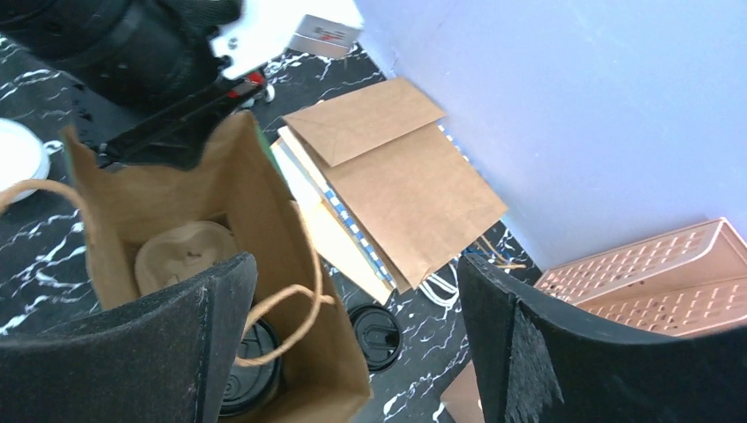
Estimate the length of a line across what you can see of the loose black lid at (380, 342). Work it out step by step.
Real span ~ 8.3 cm
Edges: (367, 304), (389, 366)
Span in pixels = sqrt((389 - 367)**2 + (366 - 304)**2) = 66 px
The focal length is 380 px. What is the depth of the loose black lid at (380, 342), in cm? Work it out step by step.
Depth = focal length * real span / span in pixels = 380 * 8.3 / 66 = 47.8 cm
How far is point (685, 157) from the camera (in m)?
0.458
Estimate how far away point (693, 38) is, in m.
0.402
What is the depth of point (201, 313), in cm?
10.4
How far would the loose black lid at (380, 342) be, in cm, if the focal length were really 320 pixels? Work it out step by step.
Depth = focal length * real span / span in pixels = 320 * 8.3 / 66 = 40.2 cm
